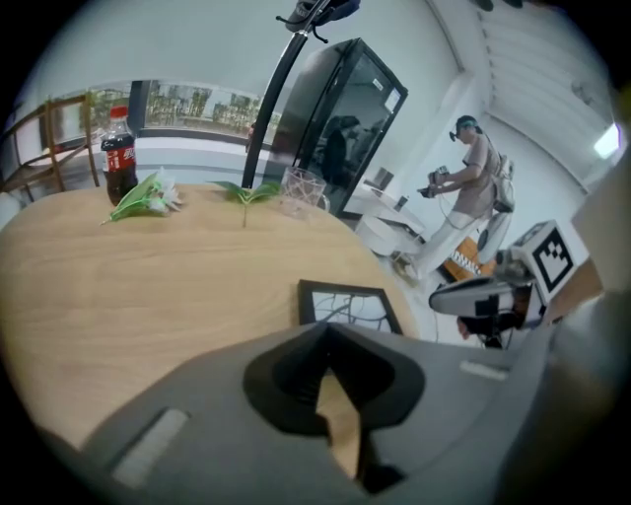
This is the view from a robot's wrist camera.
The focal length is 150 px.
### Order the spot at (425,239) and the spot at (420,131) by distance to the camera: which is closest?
The spot at (420,131).

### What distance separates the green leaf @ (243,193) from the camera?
Around 25.7 cm.

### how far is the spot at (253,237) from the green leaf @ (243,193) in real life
Around 10.8 cm.

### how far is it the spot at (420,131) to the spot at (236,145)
Around 189.2 cm.

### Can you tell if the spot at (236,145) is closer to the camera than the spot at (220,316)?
No.

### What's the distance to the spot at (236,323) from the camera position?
Around 12.3 cm.

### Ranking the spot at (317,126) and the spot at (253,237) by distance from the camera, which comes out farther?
The spot at (317,126).

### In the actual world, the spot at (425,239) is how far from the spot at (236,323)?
Around 291.0 cm.

